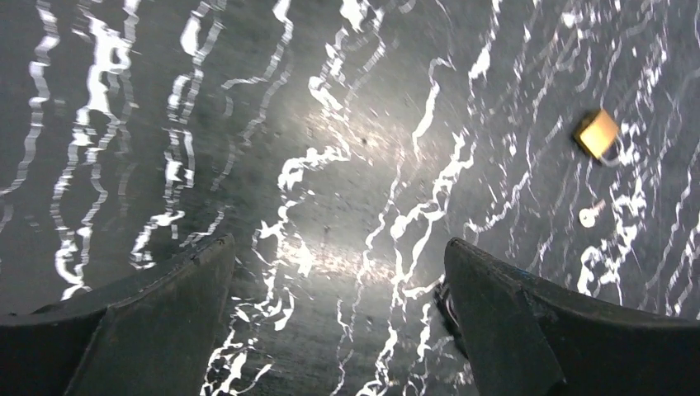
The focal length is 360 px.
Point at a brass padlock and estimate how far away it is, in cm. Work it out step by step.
Pixel: (596, 134)
Edge pixels: (583, 149), (610, 117)
Apparent span = √((610 - 583)² + (149 - 117)²) = 42 px
Physical span ≈ 3.9 cm
Depth = focal length · physical span / apparent span = 360 · 3.9 / 42 = 33.4 cm
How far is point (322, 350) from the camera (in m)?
0.321
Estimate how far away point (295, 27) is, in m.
0.278
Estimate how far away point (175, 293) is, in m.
0.099
